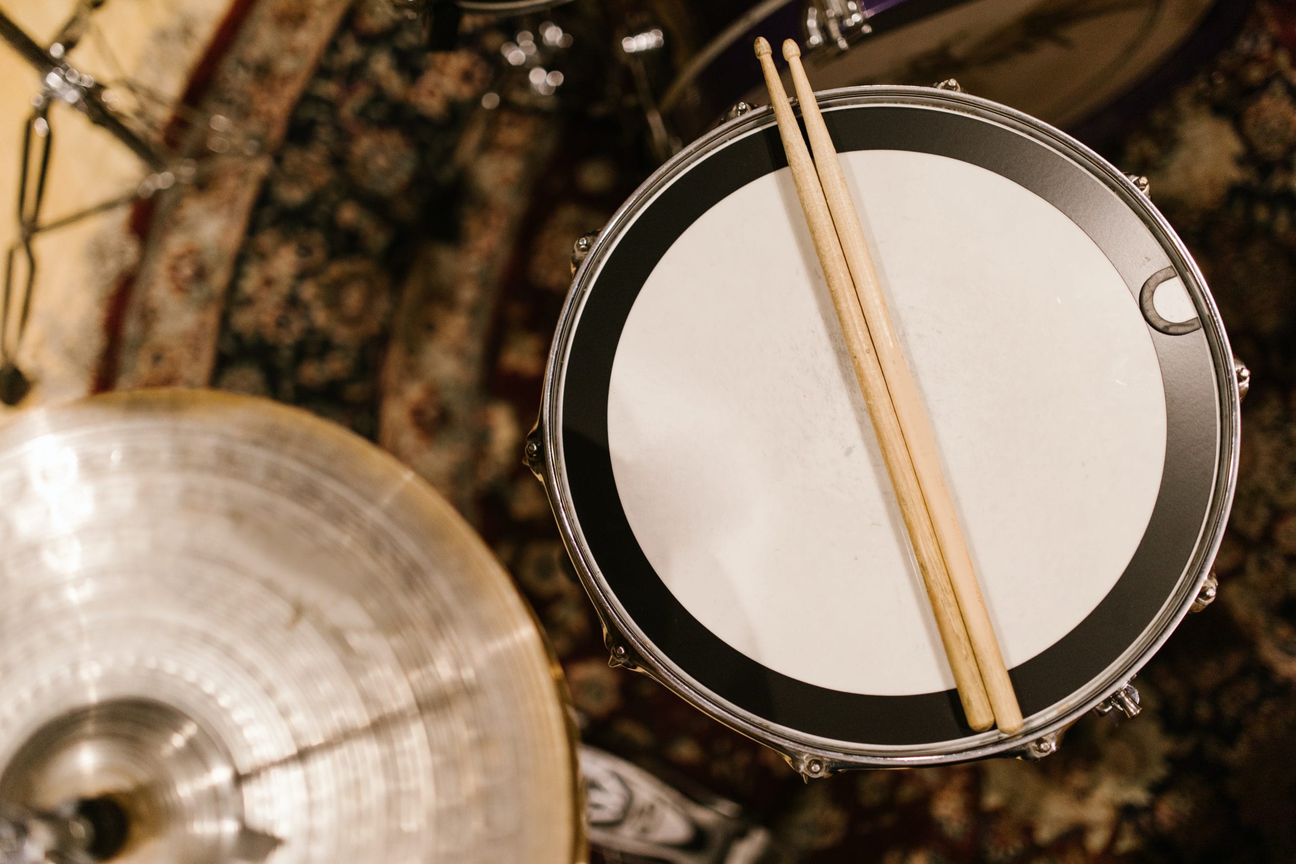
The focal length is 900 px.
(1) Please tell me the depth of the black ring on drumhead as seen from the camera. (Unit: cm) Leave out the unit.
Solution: 49.3
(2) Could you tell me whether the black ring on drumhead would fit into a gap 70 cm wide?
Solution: yep
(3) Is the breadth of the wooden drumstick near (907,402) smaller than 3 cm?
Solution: yep
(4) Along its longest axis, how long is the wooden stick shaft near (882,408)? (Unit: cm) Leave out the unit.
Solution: 38.3
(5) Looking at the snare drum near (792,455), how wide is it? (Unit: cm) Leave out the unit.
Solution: 37.9
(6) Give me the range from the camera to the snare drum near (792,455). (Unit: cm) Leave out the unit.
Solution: 50.5
